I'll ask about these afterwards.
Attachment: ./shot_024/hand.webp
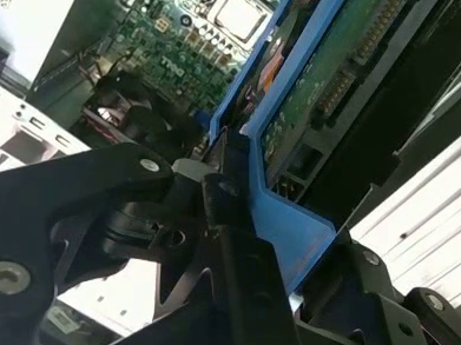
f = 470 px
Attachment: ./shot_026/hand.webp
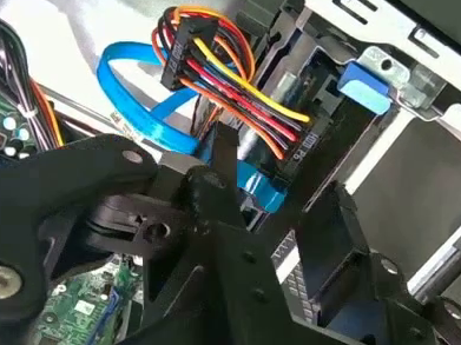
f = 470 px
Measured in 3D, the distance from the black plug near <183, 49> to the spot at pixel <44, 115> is 11.8 cm.
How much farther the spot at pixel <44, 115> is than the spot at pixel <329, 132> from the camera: 7.9 cm.
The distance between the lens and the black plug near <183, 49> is 14.9 cm.
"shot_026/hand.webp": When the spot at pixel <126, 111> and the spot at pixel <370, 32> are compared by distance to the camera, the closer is the spot at pixel <370, 32>.
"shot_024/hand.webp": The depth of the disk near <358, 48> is 11.9 cm.
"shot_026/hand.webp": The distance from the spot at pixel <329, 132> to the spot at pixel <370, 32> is 3.9 cm.
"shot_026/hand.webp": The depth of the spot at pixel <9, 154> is 29.3 cm.
